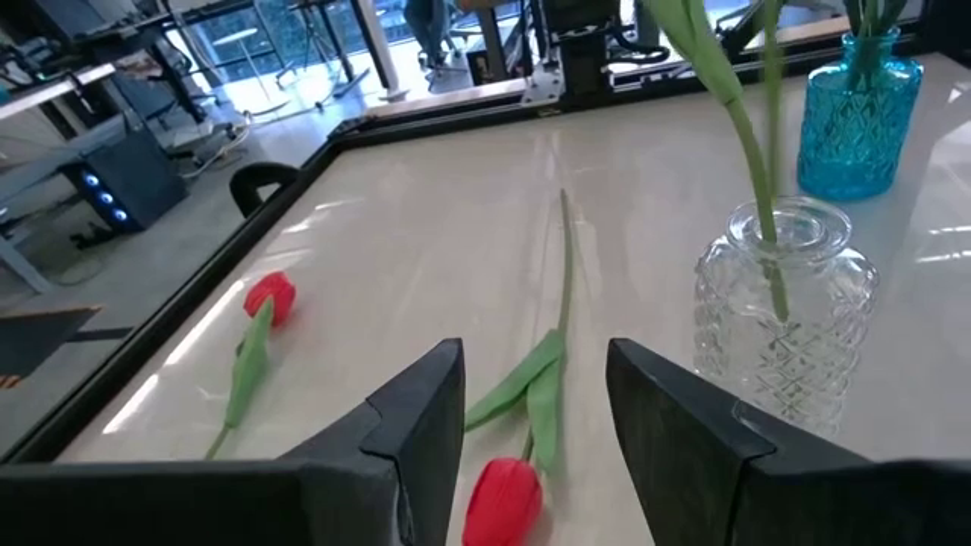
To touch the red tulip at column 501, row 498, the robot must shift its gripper 0.6 centimeters to the left, 11.1 centimeters down and 7.5 centimeters forward.
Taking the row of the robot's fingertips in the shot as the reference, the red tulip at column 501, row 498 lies below it.
